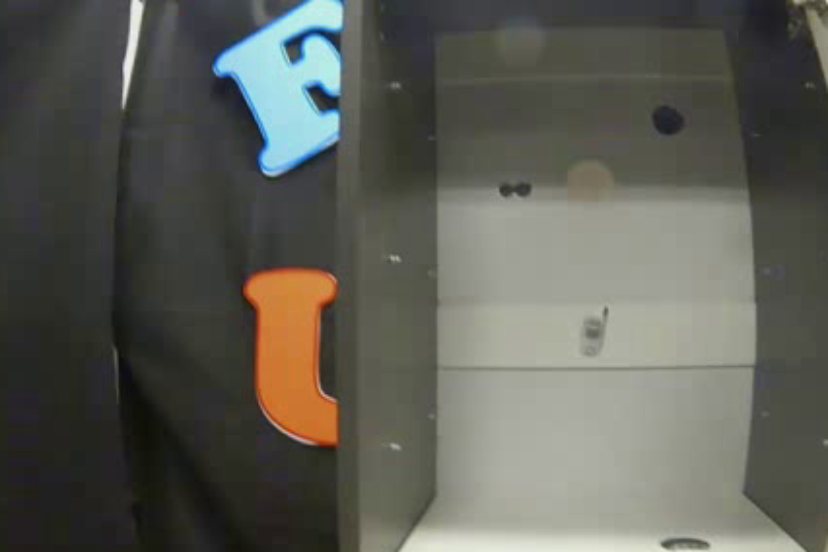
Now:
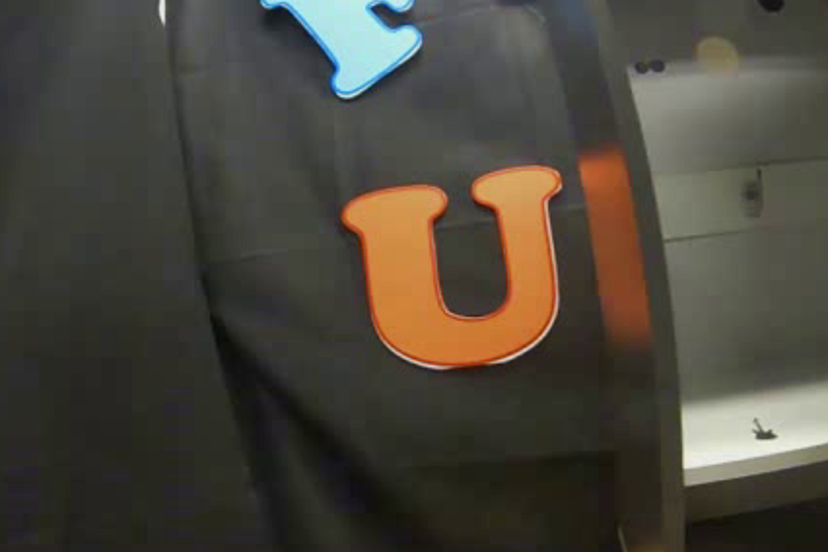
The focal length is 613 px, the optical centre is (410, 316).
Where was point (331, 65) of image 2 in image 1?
[261, 140]
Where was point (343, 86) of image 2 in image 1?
[268, 163]
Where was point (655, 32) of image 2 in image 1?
[533, 151]
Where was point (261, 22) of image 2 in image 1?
[210, 88]
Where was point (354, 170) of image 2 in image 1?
[263, 245]
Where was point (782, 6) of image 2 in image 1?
[680, 129]
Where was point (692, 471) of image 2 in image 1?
out of view
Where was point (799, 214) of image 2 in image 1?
[638, 355]
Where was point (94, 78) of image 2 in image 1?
[50, 128]
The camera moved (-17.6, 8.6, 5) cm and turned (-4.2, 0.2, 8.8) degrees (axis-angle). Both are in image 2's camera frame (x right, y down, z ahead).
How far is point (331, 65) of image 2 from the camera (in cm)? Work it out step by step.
In image 1: (261, 140)
Lens distortion: too large to triangulate
Depth by eye ~ 87.9 cm
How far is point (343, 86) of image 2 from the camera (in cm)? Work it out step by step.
In image 1: (268, 163)
Lens distortion: too large to triangulate
Depth by eye ~ 87.8 cm
